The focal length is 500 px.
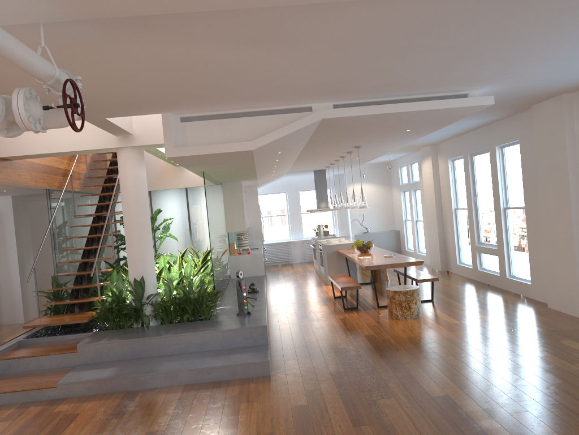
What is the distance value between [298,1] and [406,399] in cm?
318

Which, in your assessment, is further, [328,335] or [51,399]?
[328,335]

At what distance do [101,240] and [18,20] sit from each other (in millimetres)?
4808

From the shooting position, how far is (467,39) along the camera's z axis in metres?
3.52

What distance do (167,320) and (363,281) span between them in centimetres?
515

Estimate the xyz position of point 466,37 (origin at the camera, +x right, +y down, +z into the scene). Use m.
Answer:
(1.22, -1.24, 3.47)

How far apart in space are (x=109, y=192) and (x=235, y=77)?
5.56 metres

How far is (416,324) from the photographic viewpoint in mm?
6506

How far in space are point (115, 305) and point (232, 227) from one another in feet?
12.9

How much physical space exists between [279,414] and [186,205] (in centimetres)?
702

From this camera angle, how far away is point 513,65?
4.40 meters

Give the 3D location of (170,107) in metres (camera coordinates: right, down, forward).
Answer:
(-1.14, -1.05, 4.80)

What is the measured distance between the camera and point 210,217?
7191 mm

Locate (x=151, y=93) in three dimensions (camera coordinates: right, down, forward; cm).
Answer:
(-115, -103, 420)

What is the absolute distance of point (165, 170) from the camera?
10.4 m

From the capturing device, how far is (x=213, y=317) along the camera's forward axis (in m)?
6.31

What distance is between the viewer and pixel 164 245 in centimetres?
1048

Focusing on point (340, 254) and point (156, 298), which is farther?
point (340, 254)

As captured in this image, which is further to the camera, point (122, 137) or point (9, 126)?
point (122, 137)

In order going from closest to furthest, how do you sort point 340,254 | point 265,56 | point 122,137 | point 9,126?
1. point 9,126
2. point 265,56
3. point 122,137
4. point 340,254

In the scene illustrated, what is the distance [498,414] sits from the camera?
3.68m

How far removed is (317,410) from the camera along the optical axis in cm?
405

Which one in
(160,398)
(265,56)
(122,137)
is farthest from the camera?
(122,137)
